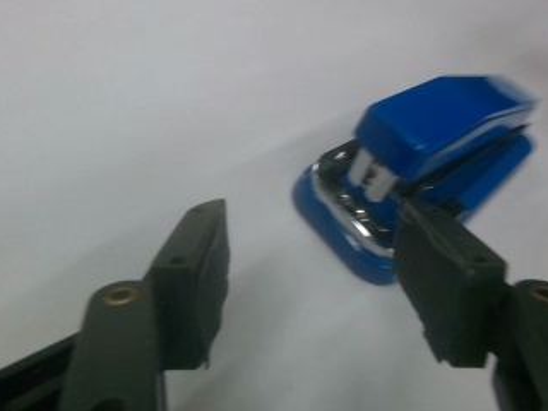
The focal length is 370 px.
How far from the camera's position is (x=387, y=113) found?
0.363 ft

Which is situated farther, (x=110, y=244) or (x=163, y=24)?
(x=163, y=24)

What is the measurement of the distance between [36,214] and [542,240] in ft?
0.683

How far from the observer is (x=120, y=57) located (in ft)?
0.614

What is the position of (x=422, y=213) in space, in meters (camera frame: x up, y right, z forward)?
(-0.002, 0.036, 0.089)

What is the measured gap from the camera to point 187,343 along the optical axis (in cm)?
7.1

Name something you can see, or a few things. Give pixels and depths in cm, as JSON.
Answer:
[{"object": "stapler", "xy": [442, 129], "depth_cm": 11.3}]

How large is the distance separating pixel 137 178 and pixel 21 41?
0.339 ft

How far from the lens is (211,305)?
0.259 ft

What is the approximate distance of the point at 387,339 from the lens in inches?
4.98

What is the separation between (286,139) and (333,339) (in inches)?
3.64

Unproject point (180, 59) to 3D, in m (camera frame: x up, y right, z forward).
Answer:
(0.077, -0.049, 0.196)

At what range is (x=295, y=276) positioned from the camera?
134mm

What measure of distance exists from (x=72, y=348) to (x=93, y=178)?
9.3 centimetres

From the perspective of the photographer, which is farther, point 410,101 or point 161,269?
point 410,101

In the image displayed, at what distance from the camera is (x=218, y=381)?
110 millimetres

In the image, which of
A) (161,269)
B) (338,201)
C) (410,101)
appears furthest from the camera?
(338,201)

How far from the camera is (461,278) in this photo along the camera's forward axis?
0.068 metres
